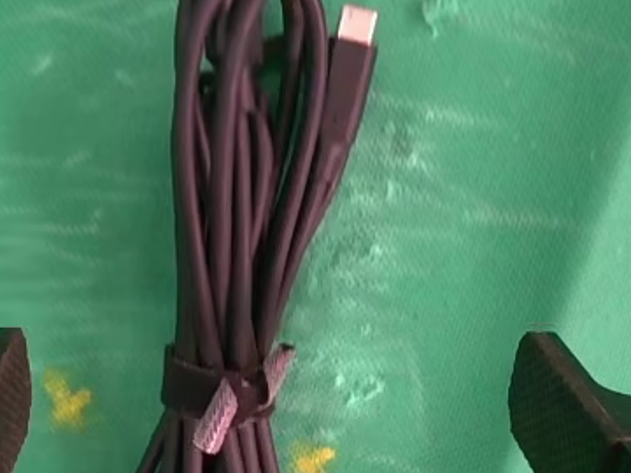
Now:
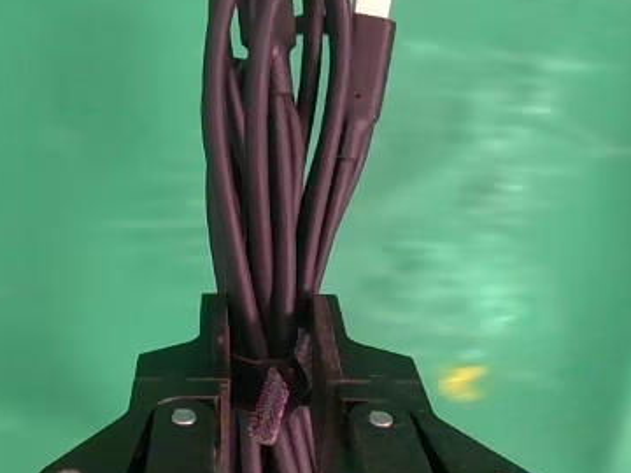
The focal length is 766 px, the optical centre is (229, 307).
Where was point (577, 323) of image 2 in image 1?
[444, 406]
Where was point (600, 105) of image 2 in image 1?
[481, 164]
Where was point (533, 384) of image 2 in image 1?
[392, 472]
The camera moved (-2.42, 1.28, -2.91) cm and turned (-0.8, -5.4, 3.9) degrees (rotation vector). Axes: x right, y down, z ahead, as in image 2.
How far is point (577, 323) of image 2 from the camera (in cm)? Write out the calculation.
In image 1: (444, 406)
Lens distortion: small
Corrected for the turn = (444, 406) rotated by (0.8, 5.4, -3.9) degrees = (530, 380)
Shift in y = 380 - 323 = 57 px
Pixels from centre = 380 - 307 = 73 px
Depth = (focal length * move down - pixels from centre * move ahead) / shift = (766 * 1.28 - 73 * (-2.91)) / 57 = (980.48 - (-212.43)) / 57 = 1192.91 / 57 = 20.9 cm
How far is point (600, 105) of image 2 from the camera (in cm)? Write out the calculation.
In image 1: (481, 164)
Lens distortion: small
Corrected for the turn = (481, 164) rotated by (0.8, 5.4, -3.9) degrees = (553, 128)
Shift in x = 553 - 600 = -47 px
Pixels from centre = 553 - 229 = 324 px
Depth = (focal length * move right - pixels from centre * move ahead) / shift = (766 * (-2.42) - 324 * (-2.91)) / (-47) = (-1853.72 - (-942.84)) / (-47) = -910.88 / (-47) = 19.4 cm
